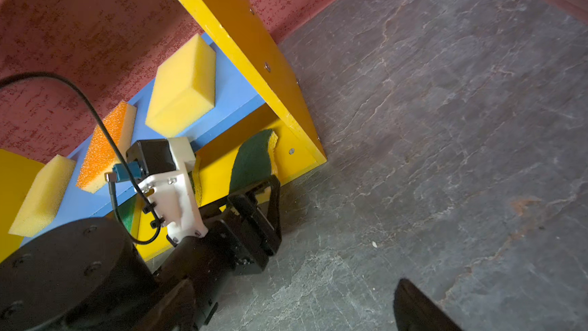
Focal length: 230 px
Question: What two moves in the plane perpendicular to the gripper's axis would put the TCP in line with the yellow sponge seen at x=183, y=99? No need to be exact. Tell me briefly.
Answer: The gripper should go 0.11 metres left and 0.04 metres up.

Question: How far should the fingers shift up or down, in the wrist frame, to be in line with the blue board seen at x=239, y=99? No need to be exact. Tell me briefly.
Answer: Jog 0.04 metres up.

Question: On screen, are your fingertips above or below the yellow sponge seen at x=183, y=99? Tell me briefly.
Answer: In the frame, the fingertips are below the yellow sponge seen at x=183, y=99.

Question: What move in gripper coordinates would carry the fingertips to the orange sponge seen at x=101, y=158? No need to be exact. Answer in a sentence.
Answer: It's 0.24 metres left, 0.03 metres down and 0.20 metres forward in the gripper's frame.

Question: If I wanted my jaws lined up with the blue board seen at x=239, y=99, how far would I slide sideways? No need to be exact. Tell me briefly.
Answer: Something like 0.05 metres left.

